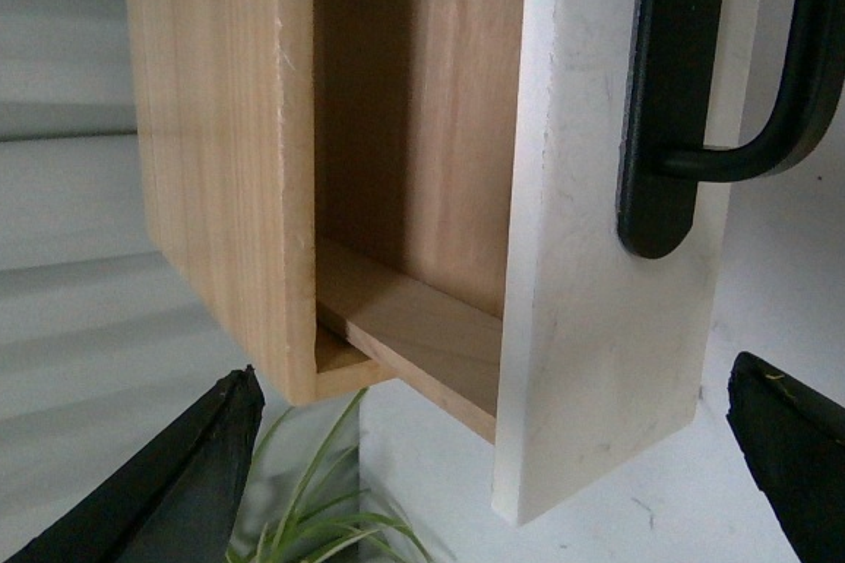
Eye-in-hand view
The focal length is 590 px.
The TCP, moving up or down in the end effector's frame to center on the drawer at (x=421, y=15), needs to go 2.5 cm up.
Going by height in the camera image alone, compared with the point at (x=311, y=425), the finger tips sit higher.
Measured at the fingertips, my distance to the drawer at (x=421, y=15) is 19.6 cm.
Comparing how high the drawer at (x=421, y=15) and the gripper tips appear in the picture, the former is higher.
